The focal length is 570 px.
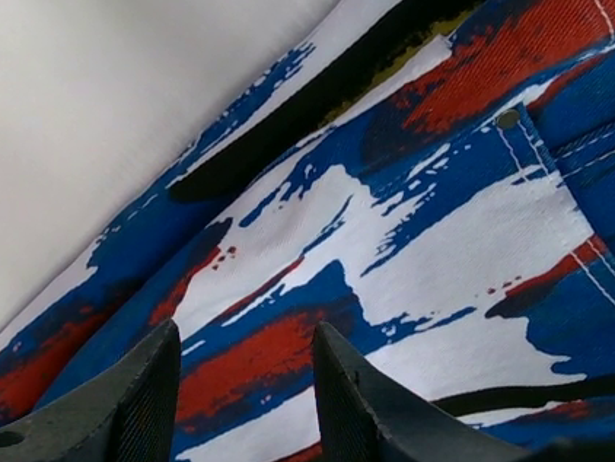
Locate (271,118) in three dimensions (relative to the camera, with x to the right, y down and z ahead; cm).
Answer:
(-1.3, -3.9, 20.3)

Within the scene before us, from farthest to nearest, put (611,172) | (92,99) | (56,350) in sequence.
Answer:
1. (56,350)
2. (92,99)
3. (611,172)

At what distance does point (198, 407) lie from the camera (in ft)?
0.845

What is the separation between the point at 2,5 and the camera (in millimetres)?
204

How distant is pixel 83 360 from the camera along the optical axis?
236 mm

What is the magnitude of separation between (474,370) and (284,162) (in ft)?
0.347

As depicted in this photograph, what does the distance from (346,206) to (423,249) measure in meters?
0.033

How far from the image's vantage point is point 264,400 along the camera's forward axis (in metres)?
0.251

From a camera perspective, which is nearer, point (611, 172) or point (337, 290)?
point (611, 172)

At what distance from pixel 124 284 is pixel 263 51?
108mm

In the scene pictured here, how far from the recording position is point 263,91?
205 millimetres

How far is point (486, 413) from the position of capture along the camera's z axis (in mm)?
220

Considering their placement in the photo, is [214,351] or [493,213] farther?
[214,351]

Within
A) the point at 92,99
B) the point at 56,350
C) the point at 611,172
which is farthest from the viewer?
the point at 56,350

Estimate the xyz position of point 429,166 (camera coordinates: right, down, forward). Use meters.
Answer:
(0.040, -0.021, 0.197)

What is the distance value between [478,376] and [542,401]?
0.023 metres

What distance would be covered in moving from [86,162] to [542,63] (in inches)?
6.55

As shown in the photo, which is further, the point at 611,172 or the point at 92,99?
the point at 92,99

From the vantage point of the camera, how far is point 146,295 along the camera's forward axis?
0.224 m

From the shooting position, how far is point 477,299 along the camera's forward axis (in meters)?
0.211

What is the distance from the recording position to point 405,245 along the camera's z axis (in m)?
0.212

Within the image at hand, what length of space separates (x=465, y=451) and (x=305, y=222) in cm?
14.0

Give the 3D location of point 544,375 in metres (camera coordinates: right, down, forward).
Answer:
(0.084, 0.052, 0.209)
